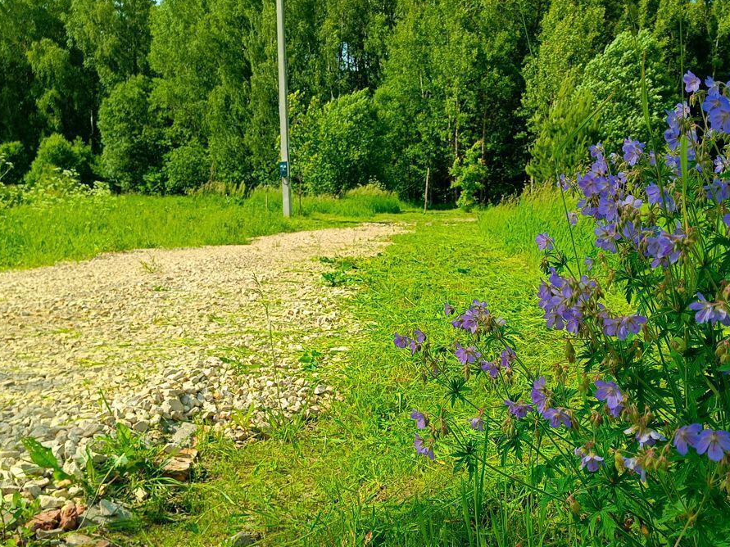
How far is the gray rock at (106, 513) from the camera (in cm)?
205.3
